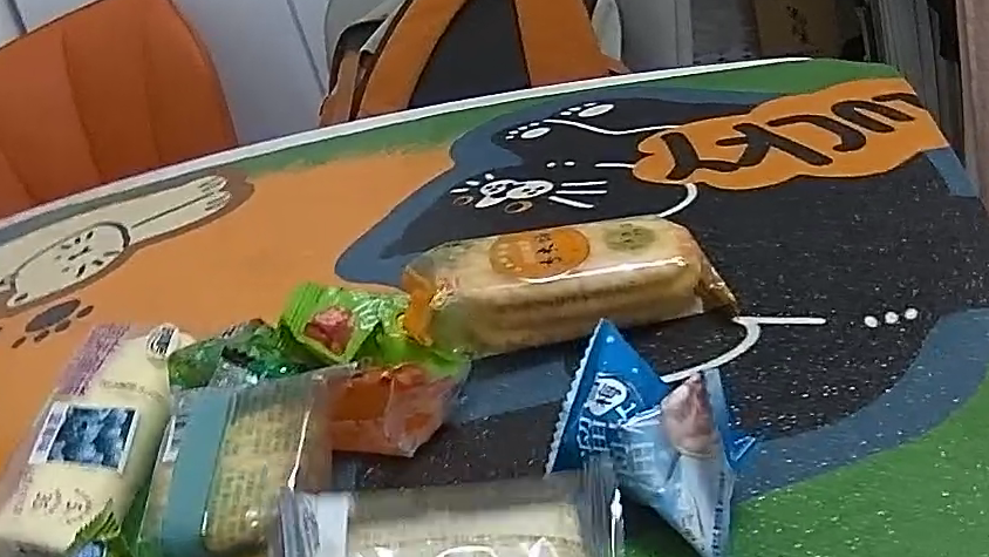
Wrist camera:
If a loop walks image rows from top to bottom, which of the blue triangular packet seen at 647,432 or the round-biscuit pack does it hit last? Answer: the blue triangular packet
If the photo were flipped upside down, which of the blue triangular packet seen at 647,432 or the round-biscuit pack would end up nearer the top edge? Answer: the blue triangular packet
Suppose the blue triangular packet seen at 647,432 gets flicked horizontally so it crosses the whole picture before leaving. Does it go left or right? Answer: left
